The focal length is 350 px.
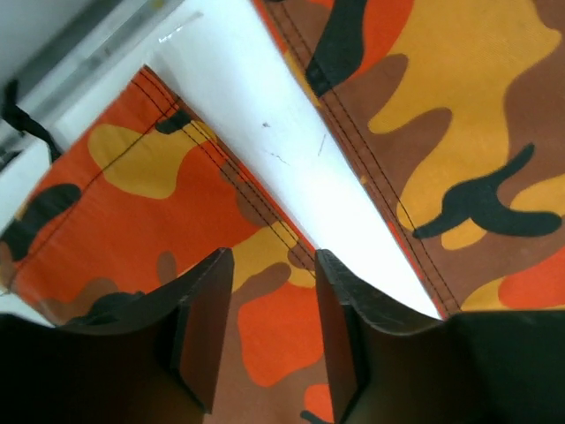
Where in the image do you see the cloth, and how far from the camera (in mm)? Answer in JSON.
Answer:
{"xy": [133, 195], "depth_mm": 200}

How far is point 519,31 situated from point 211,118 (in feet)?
0.50

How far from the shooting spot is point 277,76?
0.18 m

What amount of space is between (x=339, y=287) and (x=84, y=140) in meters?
0.17

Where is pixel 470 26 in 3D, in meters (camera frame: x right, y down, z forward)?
(0.084, -0.086, 0.155)

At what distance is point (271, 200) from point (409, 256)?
8.2 cm

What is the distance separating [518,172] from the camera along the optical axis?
0.17 meters

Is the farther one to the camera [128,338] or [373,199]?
[373,199]

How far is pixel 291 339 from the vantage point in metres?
0.21

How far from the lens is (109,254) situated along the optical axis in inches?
8.44

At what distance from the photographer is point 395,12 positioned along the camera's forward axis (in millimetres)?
157

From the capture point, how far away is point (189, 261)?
0.21 meters

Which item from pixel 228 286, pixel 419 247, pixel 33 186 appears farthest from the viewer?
pixel 33 186

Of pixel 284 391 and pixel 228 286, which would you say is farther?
pixel 284 391

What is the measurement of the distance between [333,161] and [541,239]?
0.12m

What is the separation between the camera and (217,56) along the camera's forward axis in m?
0.18

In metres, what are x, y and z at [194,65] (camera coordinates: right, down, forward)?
(-0.047, -0.079, 0.180)

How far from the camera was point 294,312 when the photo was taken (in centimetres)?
20.7
